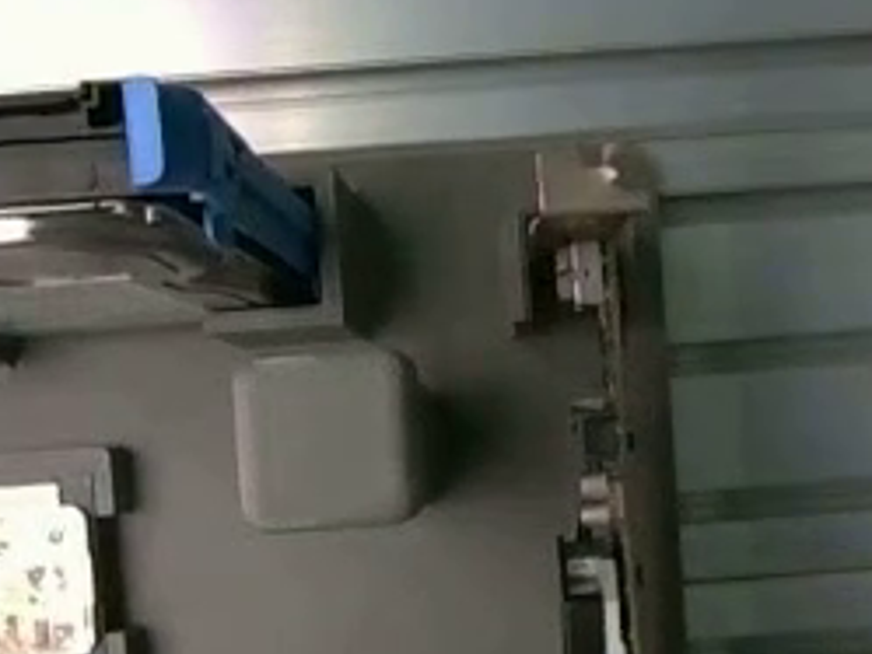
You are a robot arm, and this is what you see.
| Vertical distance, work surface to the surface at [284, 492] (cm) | 14 |
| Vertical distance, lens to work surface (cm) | 37 |
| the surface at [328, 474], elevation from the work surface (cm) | 14 |
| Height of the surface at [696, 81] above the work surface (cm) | 0 |
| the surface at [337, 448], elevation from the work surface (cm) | 14 |
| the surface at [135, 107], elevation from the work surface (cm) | 16 |
